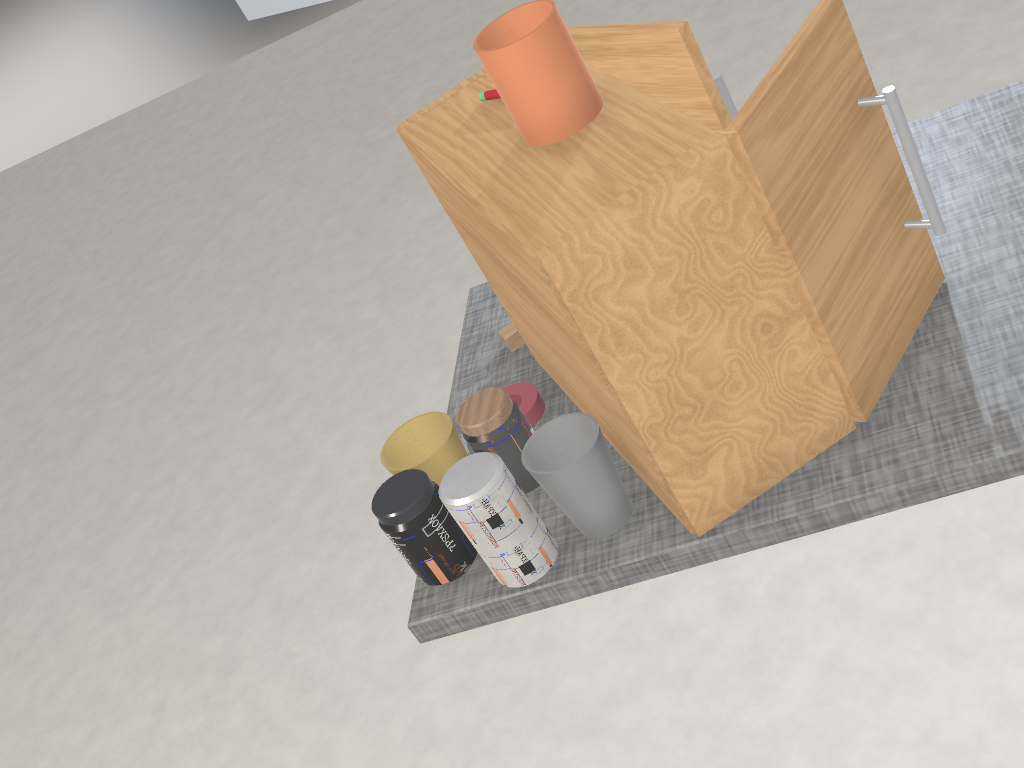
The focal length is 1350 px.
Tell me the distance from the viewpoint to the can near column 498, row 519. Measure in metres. 1.21
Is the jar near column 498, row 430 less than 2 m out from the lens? Yes.
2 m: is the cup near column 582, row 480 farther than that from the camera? No.
